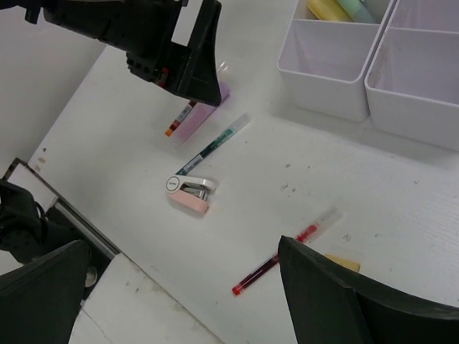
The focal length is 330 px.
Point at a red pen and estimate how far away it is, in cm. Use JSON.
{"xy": [331, 216], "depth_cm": 34.1}
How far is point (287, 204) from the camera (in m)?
0.371
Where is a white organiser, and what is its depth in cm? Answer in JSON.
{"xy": [325, 54], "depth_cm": 36.1}
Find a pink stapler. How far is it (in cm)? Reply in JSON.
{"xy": [190, 192], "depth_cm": 42.5}
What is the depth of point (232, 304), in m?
0.361
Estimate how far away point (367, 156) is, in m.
0.344
